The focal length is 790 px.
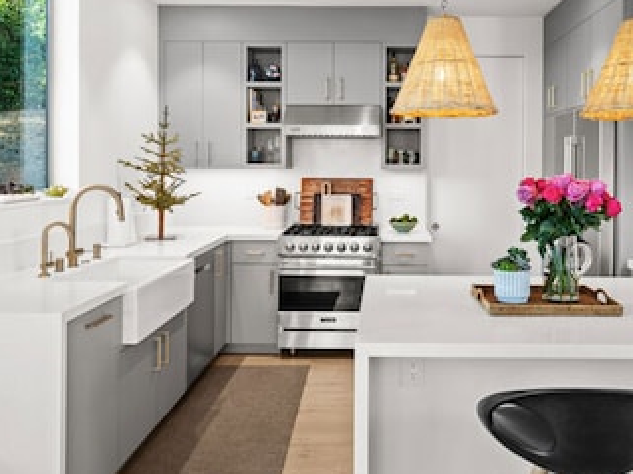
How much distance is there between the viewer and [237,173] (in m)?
6.12

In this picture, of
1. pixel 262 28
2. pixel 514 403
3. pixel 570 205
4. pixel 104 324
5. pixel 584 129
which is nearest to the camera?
pixel 514 403

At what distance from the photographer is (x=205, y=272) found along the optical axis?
4.97 metres

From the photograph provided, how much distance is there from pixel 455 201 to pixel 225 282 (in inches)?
76.8

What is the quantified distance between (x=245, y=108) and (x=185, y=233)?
1025mm

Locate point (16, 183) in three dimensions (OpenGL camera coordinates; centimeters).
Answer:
(-154, 28, -412)

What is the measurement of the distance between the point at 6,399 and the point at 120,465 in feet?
2.67

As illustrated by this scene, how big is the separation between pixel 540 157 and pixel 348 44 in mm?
1741

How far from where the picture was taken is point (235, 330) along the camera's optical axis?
18.4ft

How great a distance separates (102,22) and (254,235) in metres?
1.72

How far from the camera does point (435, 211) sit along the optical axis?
6196 millimetres

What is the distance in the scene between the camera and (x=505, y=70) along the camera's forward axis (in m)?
6.13

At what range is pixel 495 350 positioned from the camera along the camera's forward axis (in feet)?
7.02

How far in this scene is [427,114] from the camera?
2.58 metres

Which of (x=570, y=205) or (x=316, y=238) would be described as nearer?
(x=570, y=205)

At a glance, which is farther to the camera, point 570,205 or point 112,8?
point 112,8

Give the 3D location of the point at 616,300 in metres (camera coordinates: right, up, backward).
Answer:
(1.09, -0.23, -2.83)

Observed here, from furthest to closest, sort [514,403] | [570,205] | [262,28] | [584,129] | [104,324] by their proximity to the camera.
[262,28] → [584,129] → [104,324] → [570,205] → [514,403]

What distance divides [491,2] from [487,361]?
3.74m

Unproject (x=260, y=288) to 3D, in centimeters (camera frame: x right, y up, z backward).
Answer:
(-39, -36, -558)

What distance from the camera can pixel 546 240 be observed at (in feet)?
8.39

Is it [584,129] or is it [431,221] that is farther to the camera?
[431,221]

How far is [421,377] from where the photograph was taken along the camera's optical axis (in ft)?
8.57
